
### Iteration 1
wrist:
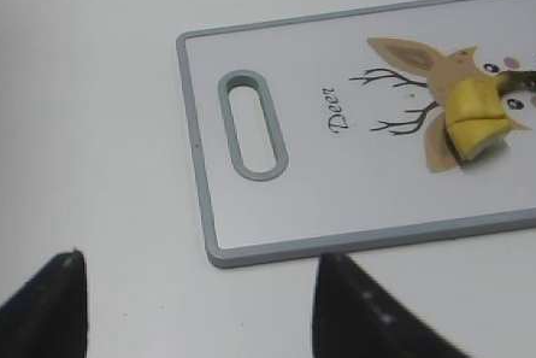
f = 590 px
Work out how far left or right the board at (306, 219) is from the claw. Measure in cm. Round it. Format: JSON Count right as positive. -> {"right_cm": 7}

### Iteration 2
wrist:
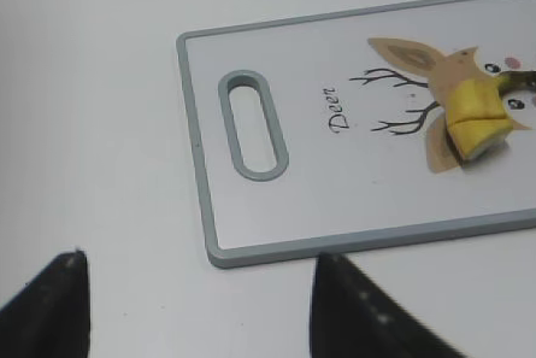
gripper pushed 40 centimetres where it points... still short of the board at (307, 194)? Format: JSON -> {"estimate": false}

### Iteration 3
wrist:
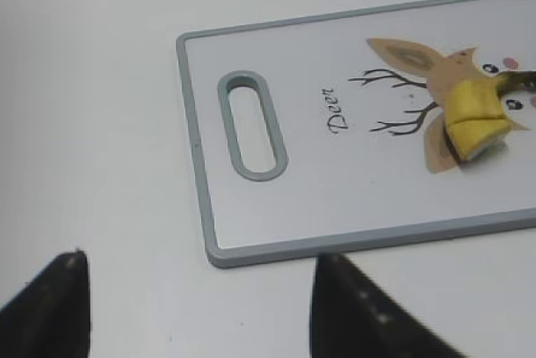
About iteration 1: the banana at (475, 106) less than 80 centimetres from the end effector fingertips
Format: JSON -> {"estimate": true}
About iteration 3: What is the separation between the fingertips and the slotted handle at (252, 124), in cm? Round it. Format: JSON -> {"estimate_cm": 34}
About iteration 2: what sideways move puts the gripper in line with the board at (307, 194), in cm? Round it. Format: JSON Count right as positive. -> {"right_cm": 8}
